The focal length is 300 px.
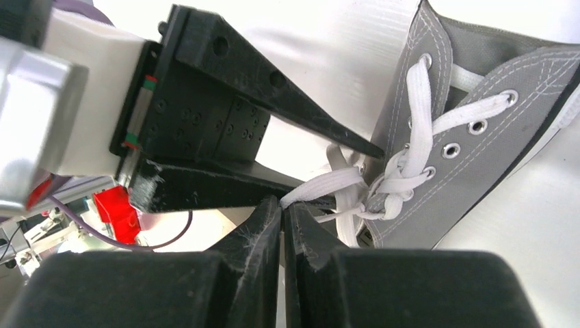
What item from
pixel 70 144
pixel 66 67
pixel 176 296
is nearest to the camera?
pixel 176 296

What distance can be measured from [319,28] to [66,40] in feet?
0.62

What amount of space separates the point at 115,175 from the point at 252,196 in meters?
0.06

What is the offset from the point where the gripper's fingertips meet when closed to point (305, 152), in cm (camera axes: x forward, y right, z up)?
(15.0, 2.0, 2.9)

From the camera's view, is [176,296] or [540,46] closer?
[176,296]

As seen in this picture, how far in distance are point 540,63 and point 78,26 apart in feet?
0.57

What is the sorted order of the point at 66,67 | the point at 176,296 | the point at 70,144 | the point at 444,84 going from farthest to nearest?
the point at 444,84 > the point at 70,144 > the point at 66,67 > the point at 176,296

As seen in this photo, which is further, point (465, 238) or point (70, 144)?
point (465, 238)

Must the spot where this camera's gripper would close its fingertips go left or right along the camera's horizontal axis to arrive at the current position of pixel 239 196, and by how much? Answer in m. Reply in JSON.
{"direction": "left", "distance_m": 0.020}

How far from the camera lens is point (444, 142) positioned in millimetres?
151

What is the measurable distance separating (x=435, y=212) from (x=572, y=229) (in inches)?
2.96

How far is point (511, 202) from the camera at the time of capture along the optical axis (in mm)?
184

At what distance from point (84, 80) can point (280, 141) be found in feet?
0.77

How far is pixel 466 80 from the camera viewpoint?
0.14 meters

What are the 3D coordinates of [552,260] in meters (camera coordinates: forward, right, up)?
(0.179, 0.163, -0.060)

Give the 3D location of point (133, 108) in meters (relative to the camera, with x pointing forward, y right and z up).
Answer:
(0.118, -0.062, 0.022)

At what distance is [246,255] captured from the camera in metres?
0.07

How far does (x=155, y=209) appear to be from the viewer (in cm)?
11.4

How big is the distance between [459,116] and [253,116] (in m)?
0.11

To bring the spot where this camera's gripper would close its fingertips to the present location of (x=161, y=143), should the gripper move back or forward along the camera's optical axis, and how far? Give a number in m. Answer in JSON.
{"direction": "back", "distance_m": 0.029}

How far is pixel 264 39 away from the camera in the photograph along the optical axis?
0.934 ft

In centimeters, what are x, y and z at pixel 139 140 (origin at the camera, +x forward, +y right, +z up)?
(11.4, -5.8, 0.9)

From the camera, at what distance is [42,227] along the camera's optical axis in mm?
1170

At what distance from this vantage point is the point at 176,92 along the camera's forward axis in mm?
117

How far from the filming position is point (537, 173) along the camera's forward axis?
0.554 feet

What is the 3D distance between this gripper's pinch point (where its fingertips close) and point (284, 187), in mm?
6

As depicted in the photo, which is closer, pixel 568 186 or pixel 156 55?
pixel 156 55
